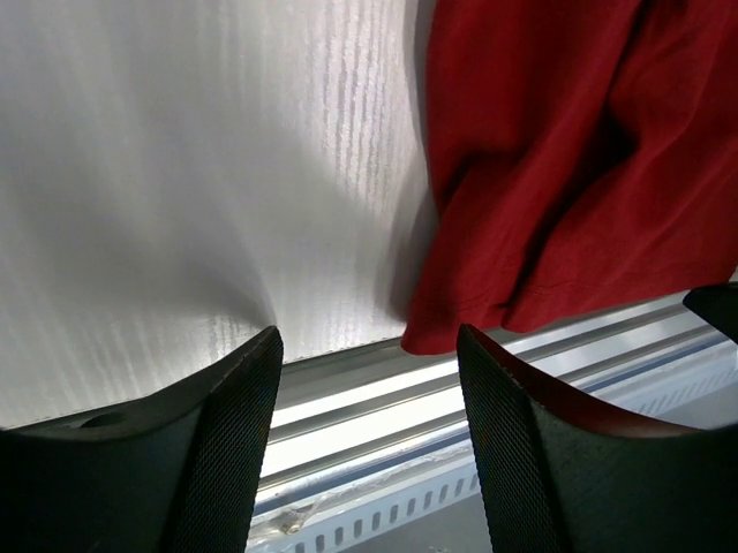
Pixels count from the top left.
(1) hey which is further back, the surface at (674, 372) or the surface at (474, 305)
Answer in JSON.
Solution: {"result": "surface at (674, 372)"}
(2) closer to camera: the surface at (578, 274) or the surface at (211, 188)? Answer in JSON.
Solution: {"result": "surface at (211, 188)"}
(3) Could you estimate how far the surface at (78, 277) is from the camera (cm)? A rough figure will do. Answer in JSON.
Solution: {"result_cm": 12}
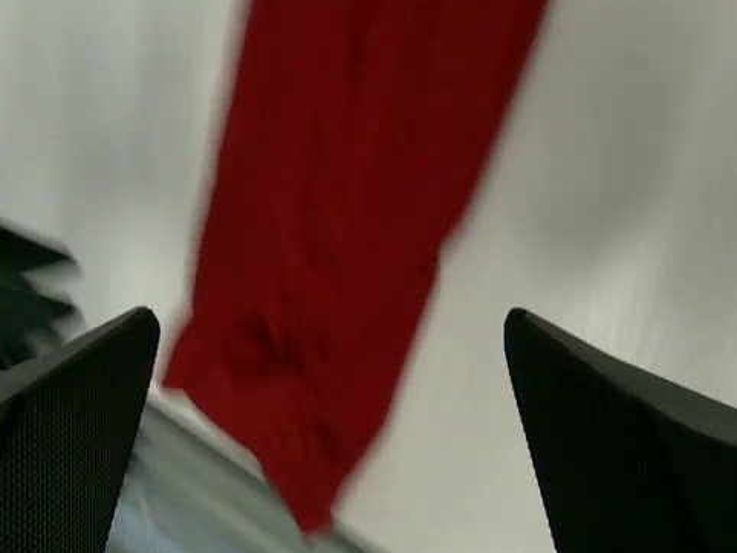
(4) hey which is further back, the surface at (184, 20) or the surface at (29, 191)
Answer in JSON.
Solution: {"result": "surface at (29, 191)"}
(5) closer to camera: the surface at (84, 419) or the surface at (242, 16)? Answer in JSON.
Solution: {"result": "surface at (84, 419)"}
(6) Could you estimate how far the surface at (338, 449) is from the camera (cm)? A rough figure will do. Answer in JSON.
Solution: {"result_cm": 41}
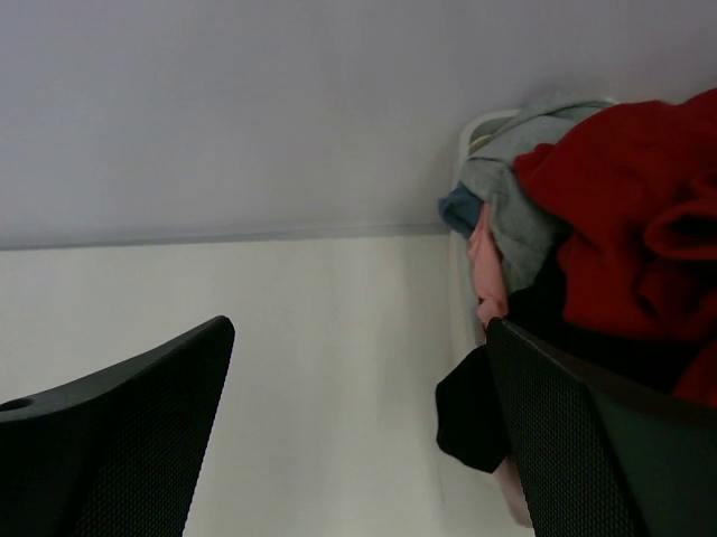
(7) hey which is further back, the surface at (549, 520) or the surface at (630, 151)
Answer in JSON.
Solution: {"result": "surface at (630, 151)"}
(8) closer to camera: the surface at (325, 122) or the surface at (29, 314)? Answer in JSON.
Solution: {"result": "surface at (325, 122)"}
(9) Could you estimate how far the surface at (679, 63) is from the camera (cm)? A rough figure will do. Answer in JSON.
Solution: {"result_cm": 41}
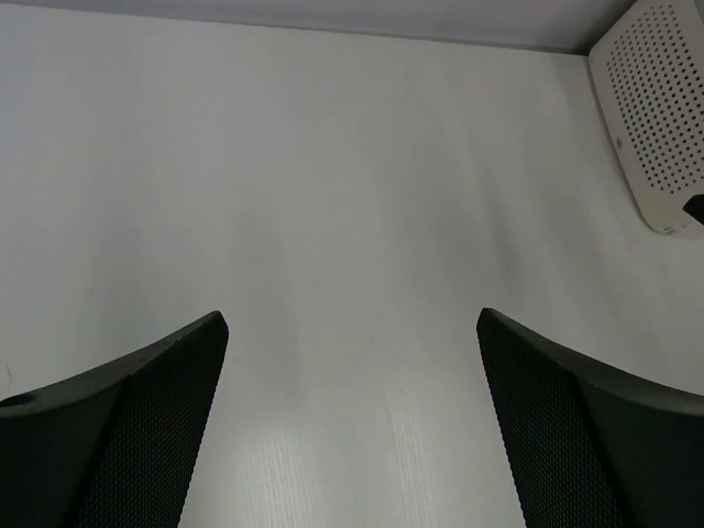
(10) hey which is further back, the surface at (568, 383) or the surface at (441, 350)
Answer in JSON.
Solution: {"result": "surface at (441, 350)"}
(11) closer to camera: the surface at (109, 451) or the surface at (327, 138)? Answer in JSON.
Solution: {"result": "surface at (109, 451)"}
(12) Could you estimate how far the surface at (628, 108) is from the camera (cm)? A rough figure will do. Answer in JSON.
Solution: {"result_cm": 62}
